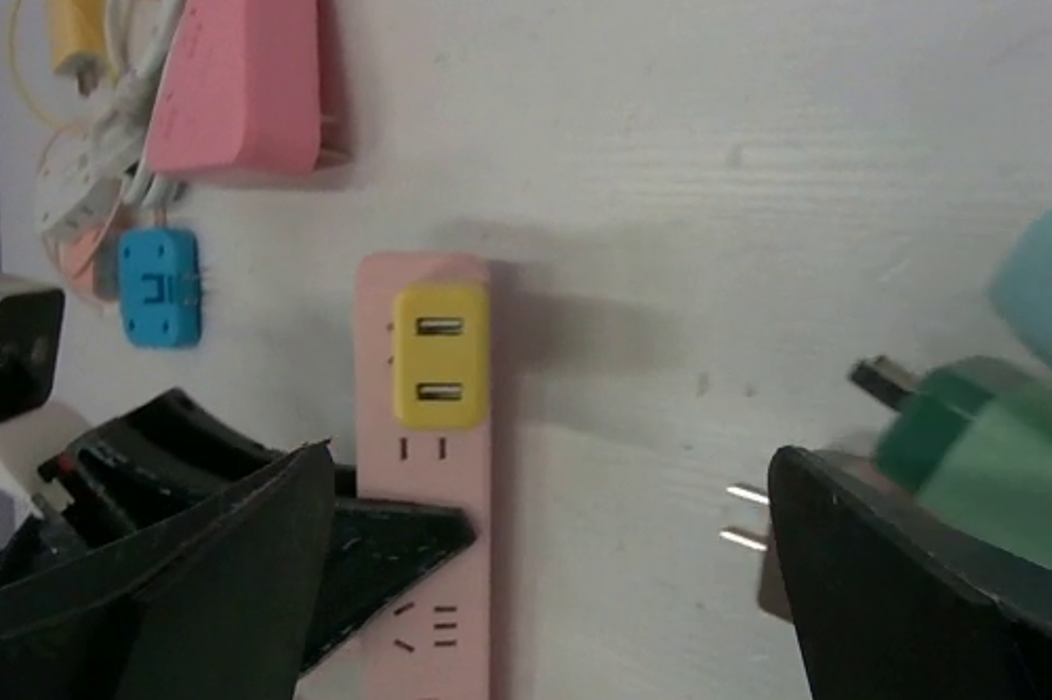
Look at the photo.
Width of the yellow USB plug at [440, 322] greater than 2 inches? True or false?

False

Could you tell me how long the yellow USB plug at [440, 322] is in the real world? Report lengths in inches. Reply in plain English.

About 1.5 inches, I think.

